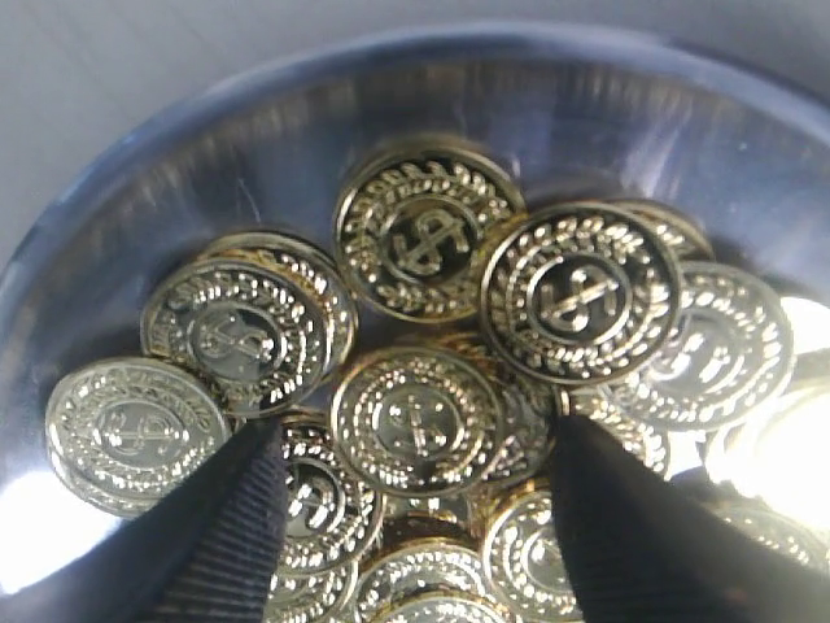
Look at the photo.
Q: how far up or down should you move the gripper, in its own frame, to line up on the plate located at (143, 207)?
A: up by 48 millimeters
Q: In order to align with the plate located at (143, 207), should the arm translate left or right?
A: left
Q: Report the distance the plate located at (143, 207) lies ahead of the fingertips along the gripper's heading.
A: around 7 millimeters
